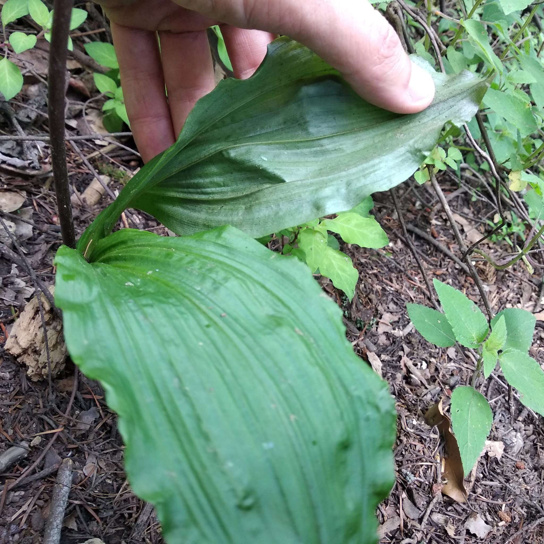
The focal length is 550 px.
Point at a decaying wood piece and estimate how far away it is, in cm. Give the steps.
Pixel: (34, 340)
Edges: (34, 297), (41, 378)
Apparent size = sqrt((41 - 34)^2 + (378 - 297)^2) = 81 px
True size ≈ 4.8 cm
Distance = focal length * true size / apparent size = 550 * 4.8 / 81 = 32.6 cm
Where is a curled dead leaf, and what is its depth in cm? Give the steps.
Pixel: (452, 452)
Edges: (437, 402), (459, 501)
Apparent size = sqrt((459 - 437)^2 + (501 - 402)^2) = 101 px
True size ≈ 6.9 cm
Distance = focal length * true size / apparent size = 550 * 6.9 / 101 = 37.6 cm
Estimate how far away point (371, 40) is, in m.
0.277
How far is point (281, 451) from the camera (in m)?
0.208
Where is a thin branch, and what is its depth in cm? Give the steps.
Pixel: (460, 243)
Edges: (429, 168), (492, 318)
Apparent size = sqrt((492 - 429)^2 + (318 - 168)^2) = 163 px
True size ≈ 11.8 cm
Distance = focal length * true size / apparent size = 550 * 11.8 / 163 = 39.8 cm
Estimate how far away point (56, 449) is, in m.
0.313
